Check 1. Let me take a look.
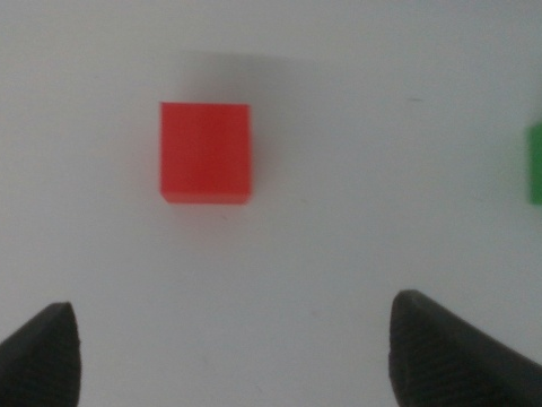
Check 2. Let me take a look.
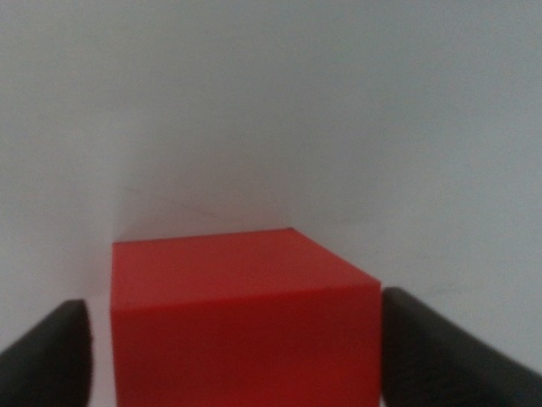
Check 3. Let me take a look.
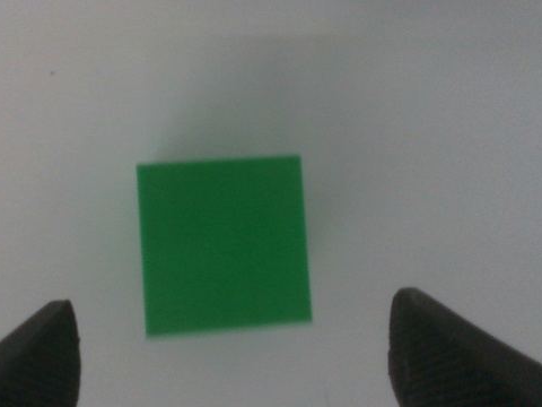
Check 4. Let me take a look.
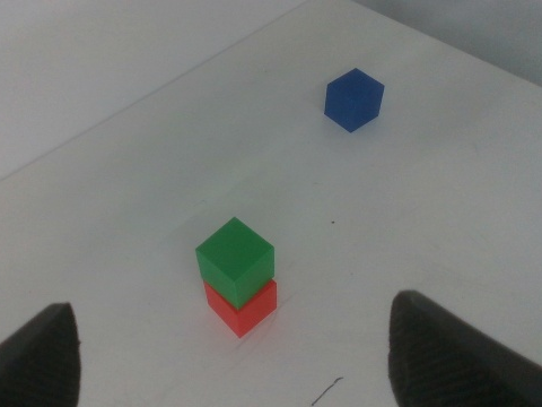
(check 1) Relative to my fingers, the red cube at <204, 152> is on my left.
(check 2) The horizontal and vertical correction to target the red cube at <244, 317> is 0.0 cm right and 1.6 cm up.
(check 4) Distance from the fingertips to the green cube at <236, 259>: 33.0 cm.
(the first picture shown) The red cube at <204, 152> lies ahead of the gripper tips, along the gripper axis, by 17.0 cm.
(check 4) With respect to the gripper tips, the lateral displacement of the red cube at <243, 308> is 1.7 cm right.
